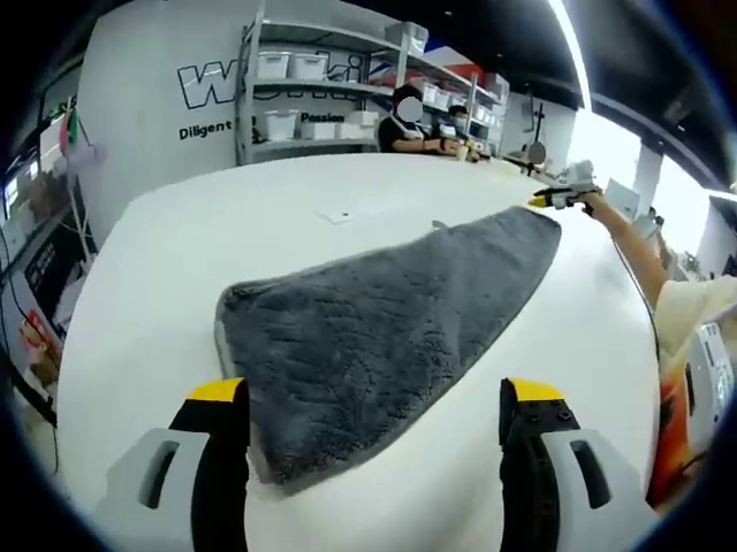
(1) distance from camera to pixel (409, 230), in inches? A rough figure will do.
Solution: 15
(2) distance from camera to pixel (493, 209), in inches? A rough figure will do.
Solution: 21
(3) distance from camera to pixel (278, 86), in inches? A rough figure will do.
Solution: 70
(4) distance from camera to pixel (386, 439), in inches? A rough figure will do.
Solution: 5
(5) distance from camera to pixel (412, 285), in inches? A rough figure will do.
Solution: 9
